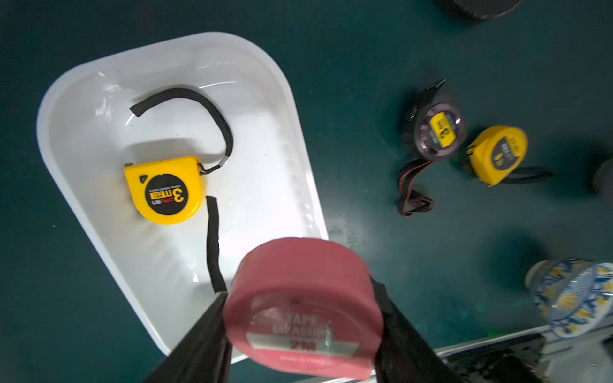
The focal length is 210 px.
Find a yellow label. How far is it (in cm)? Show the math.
Location: (439, 123)
Edges: (435, 115), (450, 144)
Apparent size = √((450 - 435)² + (144 - 115)²) = 33 px
Real size ≈ 3.2 cm
Depth = focal length · real size / apparent size = 210 · 3.2 / 33 = 20.4 cm
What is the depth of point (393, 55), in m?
0.217
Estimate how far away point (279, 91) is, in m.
0.156
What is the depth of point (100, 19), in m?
0.170
